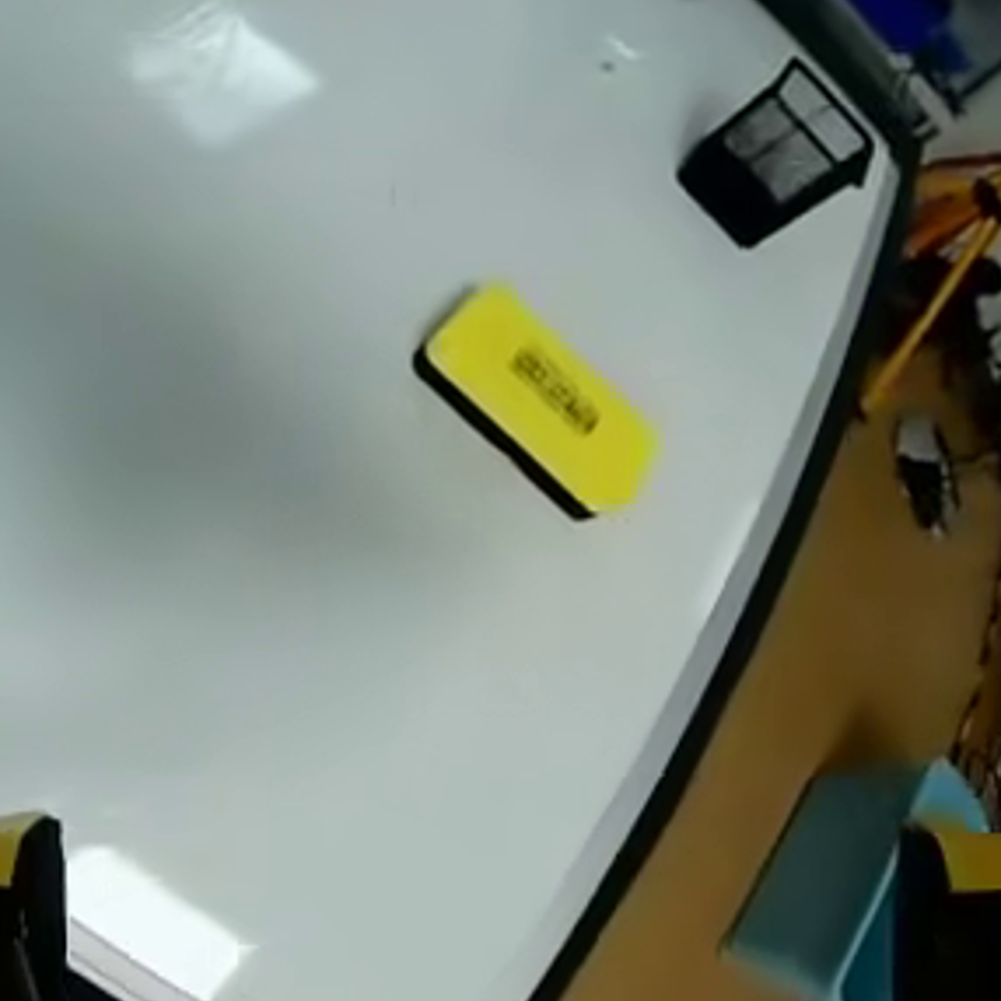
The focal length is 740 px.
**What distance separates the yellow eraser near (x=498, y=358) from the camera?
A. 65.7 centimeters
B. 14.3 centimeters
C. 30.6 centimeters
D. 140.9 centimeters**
C. 30.6 centimeters

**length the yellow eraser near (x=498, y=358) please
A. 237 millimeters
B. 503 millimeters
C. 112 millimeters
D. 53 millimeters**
C. 112 millimeters

